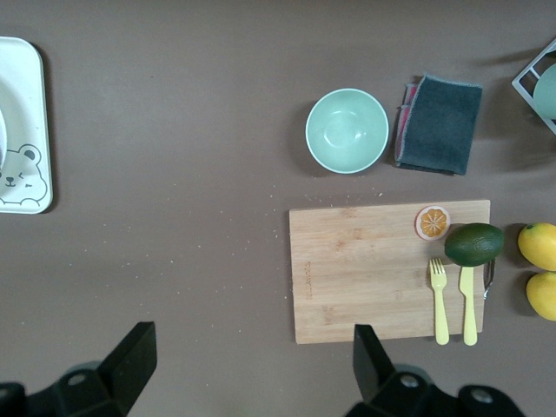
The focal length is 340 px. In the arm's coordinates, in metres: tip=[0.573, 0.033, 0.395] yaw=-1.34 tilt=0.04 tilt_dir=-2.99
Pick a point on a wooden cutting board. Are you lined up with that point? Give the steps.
Wooden cutting board: at (360, 258)
Going straight down, the gripper lands at: (271, 209)
Offset right in the image ≈ 0.144 m
Offset up in the image ≈ -0.081 m
Image right, in the arm's axes = (cos(yaw), sin(yaw)) = (cos(-1.34), sin(-1.34)) = (0.229, -0.973)
Image up, in the arm's axes = (-sin(yaw), cos(yaw)) = (0.973, 0.229)
Move = offset right * image right + offset up * image up = 0.144 * (0.229, -0.973) + (-0.081) * (0.973, 0.229) = (-0.046, -0.159) m
New position = tip + move = (0.573, 0.033) + (-0.046, -0.159) = (0.527, -0.126) m
Length of the move = sqrt((-0.046)^2 + (-0.159)^2) = 0.166 m
Lined up (within 0.02 m)? 0.166 >= 0.02, so no
